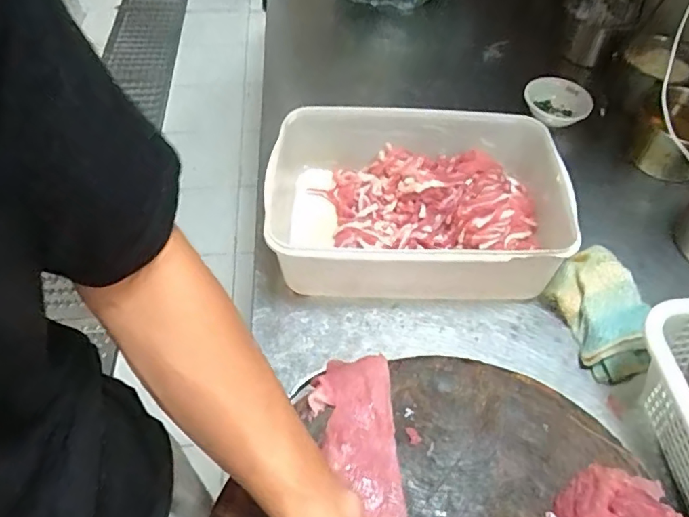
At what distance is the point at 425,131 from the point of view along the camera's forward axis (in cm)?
78.7

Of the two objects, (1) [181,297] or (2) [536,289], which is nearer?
(1) [181,297]

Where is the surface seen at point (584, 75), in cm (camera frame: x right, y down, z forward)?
(48.4, -37.0, 104.7)

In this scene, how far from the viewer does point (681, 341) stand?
588 mm

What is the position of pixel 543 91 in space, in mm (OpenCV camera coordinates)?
(345, -291, 906)

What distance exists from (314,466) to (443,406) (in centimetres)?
19.3

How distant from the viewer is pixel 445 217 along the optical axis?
2.439 feet

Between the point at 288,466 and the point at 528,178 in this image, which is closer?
the point at 288,466

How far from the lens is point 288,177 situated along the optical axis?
0.835 metres

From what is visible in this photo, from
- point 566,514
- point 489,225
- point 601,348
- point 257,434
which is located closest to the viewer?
point 257,434

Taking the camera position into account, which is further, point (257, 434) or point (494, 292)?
point (494, 292)

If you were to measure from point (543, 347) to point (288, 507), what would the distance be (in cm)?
43.2

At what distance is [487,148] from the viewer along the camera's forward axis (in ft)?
2.521

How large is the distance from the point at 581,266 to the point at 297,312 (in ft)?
1.258

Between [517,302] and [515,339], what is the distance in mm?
53

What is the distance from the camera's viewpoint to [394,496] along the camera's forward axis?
471mm

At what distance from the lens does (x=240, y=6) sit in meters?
2.500

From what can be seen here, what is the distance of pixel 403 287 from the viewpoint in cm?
67.1

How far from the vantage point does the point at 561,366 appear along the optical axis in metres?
0.655

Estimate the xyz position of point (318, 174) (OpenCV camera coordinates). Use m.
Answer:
(-0.039, -0.129, 0.828)

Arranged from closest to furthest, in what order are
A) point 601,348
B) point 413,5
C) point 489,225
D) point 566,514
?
point 566,514 < point 601,348 < point 489,225 < point 413,5

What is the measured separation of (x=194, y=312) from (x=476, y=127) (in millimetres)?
525

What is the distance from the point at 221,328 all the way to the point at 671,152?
799 mm
